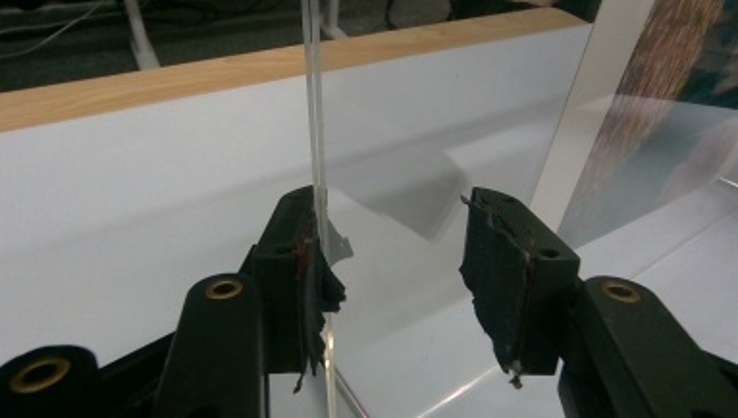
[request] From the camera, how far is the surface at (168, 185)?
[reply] 0.245 metres
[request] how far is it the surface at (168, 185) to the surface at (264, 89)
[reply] 0.122 metres
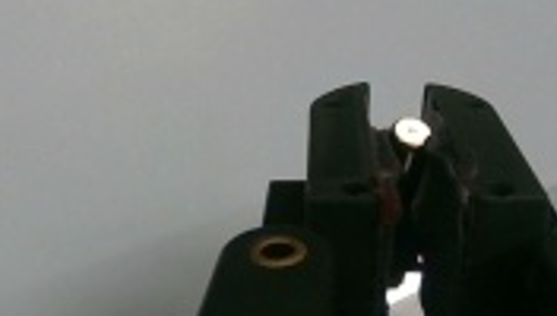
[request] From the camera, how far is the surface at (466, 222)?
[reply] 0.077 metres
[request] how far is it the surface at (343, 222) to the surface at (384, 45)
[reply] 0.142 metres
